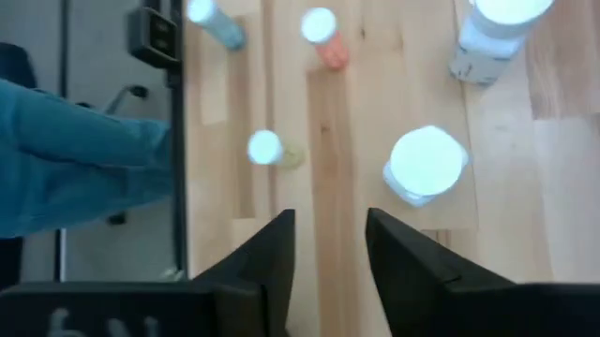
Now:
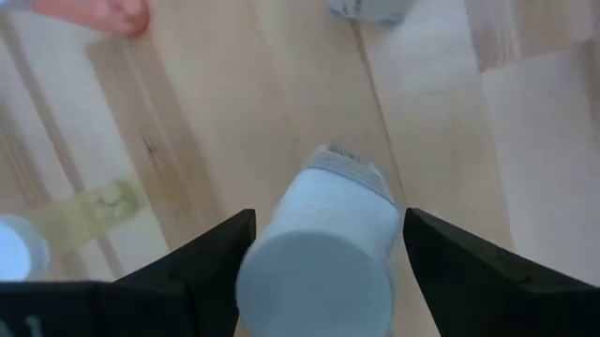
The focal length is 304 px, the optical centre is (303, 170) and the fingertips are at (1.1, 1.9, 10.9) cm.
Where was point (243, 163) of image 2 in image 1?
[377, 149]
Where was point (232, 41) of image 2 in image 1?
[389, 82]
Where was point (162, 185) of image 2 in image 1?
[322, 152]
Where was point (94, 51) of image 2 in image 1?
[310, 74]
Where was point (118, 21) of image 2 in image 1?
[333, 60]
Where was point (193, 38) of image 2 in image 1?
[368, 77]
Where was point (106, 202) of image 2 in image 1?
[289, 152]
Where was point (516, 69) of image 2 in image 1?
[556, 123]
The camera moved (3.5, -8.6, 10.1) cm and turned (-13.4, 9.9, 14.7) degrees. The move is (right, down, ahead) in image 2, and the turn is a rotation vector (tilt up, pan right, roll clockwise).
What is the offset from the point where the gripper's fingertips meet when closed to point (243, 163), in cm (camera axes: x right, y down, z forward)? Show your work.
In image 1: (377, 149)
Lens distortion: small
Corrected for the turn = (377, 149) rotated by (13.4, -9.9, -14.7) degrees = (309, 65)
Shift in y = 65 − 163 = -98 px
Pixels from centre = 65 − 170 = -105 px
Depth = (focal length × move down − pixels from centre × move ahead) ÷ shift = (304 × (-8.6) − (-105) × 10.1) ÷ (-98) = (-2614.4 − (-1060.5)) ÷ (-98) = -1553.9 ÷ (-98) = 15.9 cm
Right of the camera = (x − centre x) × depth ÷ focal length = (243 − 303) × 15.9 ÷ 304 = -3.1 cm
Down from the camera = (y − centre y) × depth ÷ focal length = (163 − 170) × 15.9 ÷ 304 = -0.4 cm
Offset = (right, down, depth) − fingertips = (-3.1, -0.4, 15.9) − (1.1, 1.9, 10.9) = (-4.2, -2.3, 5.0) cm
Between the fingers? no
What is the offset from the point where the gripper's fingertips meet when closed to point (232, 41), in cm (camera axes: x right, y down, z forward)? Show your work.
In image 1: (389, 82)
Lens distortion: small
Corrected for the turn = (389, 82) rotated by (13.4, -9.9, -14.7) degrees = (305, -12)
Shift in x = 305 − 232 = 73 px
Pixels from centre = 305 − 303 = 2 px
Depth = (focal length × move right − pixels from centre × move ahead) ÷ shift = (304 × 3.5 − 2 × 10.1) ÷ 73 = (1064 − 20.2) ÷ 73 = 1043.8 ÷ 73 = 14.3 cm
Right of the camera = (x − centre x) × depth ÷ focal length = (232 − 303) × 14.3 ÷ 304 = -3.3 cm
Down from the camera = (y − centre y) × depth ÷ focal length = (41 − 170) × 14.3 ÷ 304 = -6.1 cm
Offset = (right, down, depth) − fingertips = (-3.3, -6.1, 14.3) − (1.1, 1.9, 10.9) = (-4.4, -8.0, 3.4) cm
Between the fingers? no
